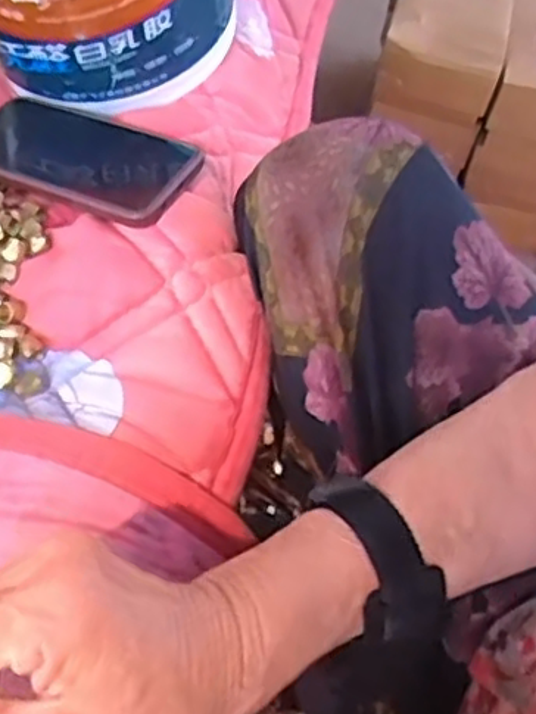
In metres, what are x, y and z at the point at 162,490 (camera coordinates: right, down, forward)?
(-0.053, 0.065, 0.432)

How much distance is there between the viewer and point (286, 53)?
0.69 m

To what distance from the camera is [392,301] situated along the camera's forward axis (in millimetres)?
419

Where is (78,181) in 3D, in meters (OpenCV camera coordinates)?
(-0.137, -0.127, 0.588)

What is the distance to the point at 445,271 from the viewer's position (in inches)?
16.82

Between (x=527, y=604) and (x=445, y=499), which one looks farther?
(x=527, y=604)

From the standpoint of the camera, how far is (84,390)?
44.8 cm

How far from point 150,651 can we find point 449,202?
0.27 m

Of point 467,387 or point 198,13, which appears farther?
point 198,13

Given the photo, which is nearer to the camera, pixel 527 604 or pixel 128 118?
pixel 527 604

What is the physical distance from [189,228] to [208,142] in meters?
0.10

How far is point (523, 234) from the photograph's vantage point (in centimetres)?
116.9

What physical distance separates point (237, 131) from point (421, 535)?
1.115 feet

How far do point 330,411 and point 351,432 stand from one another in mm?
16

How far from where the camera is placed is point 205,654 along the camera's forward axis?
30.3 centimetres

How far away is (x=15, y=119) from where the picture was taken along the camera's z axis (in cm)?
59.3

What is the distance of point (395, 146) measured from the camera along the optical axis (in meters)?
0.43

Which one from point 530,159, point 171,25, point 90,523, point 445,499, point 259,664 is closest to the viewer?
point 259,664

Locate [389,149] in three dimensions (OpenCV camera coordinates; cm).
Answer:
(6.3, -10.8, 42.4)

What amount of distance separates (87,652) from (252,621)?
0.211 ft

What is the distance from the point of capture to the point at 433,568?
0.35 meters

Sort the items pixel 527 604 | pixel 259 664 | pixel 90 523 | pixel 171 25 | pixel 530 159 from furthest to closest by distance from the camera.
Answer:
pixel 530 159, pixel 171 25, pixel 527 604, pixel 90 523, pixel 259 664

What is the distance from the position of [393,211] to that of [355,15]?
46.03 inches
